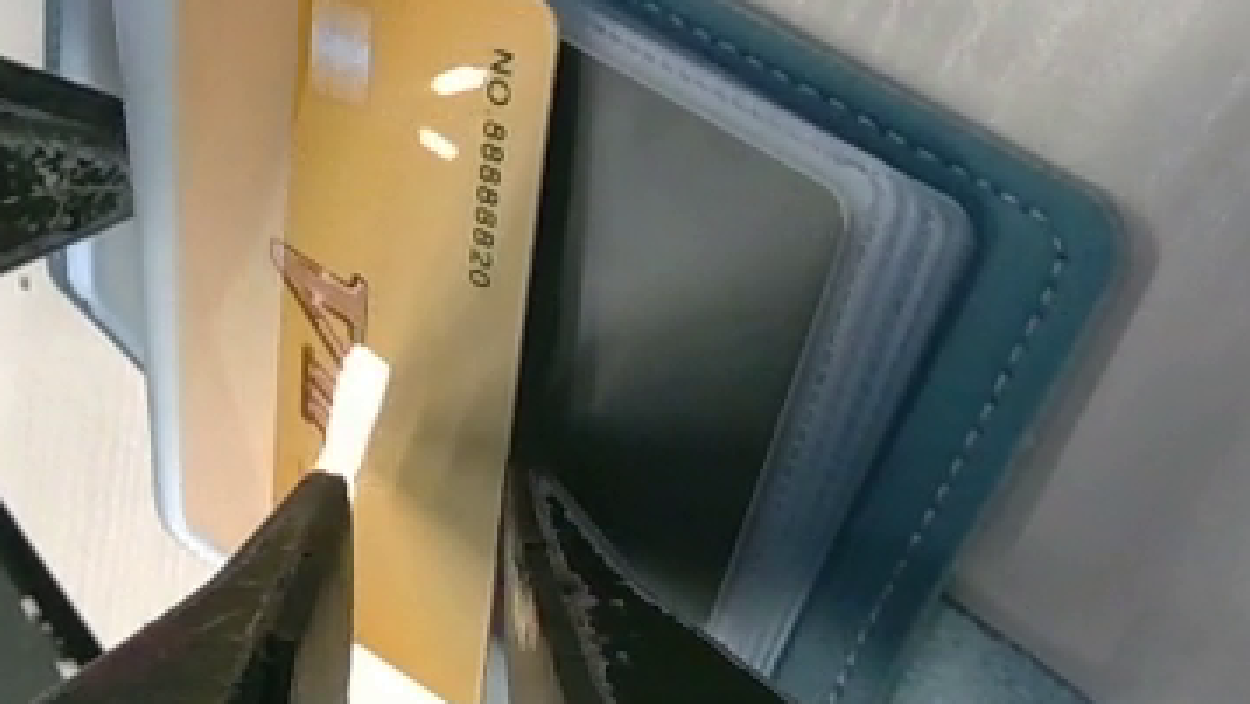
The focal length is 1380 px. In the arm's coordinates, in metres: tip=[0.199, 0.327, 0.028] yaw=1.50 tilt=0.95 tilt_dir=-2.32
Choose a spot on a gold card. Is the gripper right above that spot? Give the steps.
Gold card: pixel (414, 110)
Where the gripper would land: (490, 474)
Gap right in the image ~ -0.010 m
Gap up in the image ~ 0.040 m
Image right, in the arm's axes = (cos(yaw), sin(yaw)) = (cos(1.50), sin(1.50)) = (0.071, 0.997)
Image up, in the arm's axes = (-sin(yaw), cos(yaw)) = (-0.997, 0.071)
Move = gap right * image right + gap up * image up = -0.010 * (0.071, 0.997) + 0.040 * (-0.997, 0.071) = (-0.041, -0.007) m
New position = tip + move = (0.199, 0.327) + (-0.041, -0.007) = (0.158, 0.320) m
Distance to move = sqrt((-0.041)**2 + (-0.007)**2) = 0.042 m
Lined up (within 0.02 m)? 0.042 >= 0.02, so no
